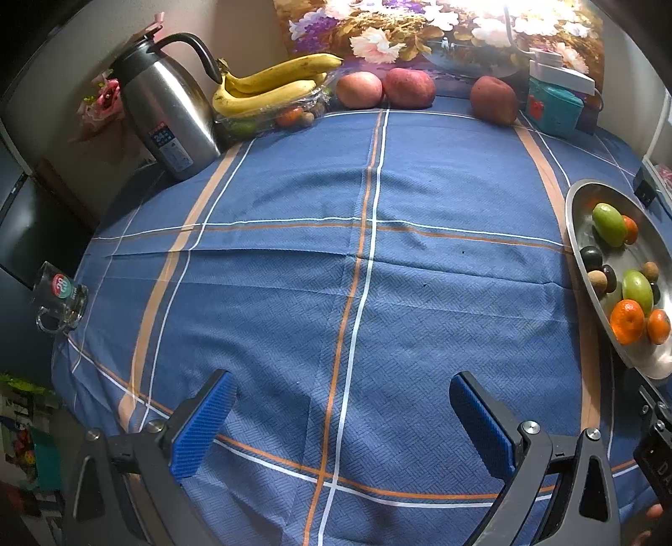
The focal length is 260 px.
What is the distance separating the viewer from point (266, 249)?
0.23m

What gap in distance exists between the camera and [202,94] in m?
0.28

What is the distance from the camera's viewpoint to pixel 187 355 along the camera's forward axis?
0.20 metres

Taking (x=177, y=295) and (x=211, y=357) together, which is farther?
(x=177, y=295)

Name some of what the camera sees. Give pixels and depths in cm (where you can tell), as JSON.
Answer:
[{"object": "flower painting", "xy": [420, 29]}, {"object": "glass mug", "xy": [59, 302]}, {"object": "blue checked cloth", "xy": [378, 294], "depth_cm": 19.1}, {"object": "steel flask", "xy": [167, 117], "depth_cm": 24.0}, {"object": "teal box", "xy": [554, 109]}]

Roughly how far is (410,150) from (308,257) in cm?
17.4

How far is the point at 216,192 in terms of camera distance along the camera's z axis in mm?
291

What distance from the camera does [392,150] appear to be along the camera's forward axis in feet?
0.84

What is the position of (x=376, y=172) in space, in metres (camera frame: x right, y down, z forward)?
(0.037, -0.123, 0.237)

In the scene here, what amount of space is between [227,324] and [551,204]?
1.106 feet

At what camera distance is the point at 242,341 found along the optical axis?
7.72 inches

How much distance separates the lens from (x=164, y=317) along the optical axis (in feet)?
0.74

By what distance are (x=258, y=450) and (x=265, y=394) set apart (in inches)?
1.73

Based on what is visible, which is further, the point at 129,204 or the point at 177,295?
the point at 129,204

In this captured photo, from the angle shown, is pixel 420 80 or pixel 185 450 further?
pixel 420 80

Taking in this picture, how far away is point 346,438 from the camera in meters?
0.15

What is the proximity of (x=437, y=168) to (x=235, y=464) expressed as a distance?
0.32 meters

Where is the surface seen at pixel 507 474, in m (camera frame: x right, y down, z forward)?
(0.052, 0.056, 0.053)
